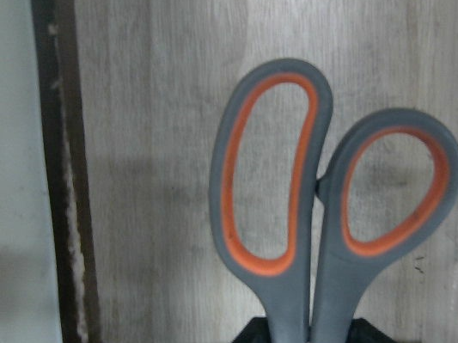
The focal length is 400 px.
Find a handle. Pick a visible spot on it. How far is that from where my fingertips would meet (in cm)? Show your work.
Where the fingertips would meet: at (306, 332), depth ≈ 16.0 cm
Handle: at (279, 281), depth ≈ 14.1 cm
Forward = object depth - fingertip depth = 14.1 - 16.0 = -1.9 cm
Right of the fingertips ≈ -1.1 cm
Down from the fingertips ≈ -2.5 cm
Distance = √(forward² + right² + down²) = √((-1.9)² + (-1.1)² + (-2.5)²) = 3.3 cm
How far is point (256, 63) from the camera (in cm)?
20.8
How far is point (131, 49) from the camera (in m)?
0.208
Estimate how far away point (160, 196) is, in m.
0.220
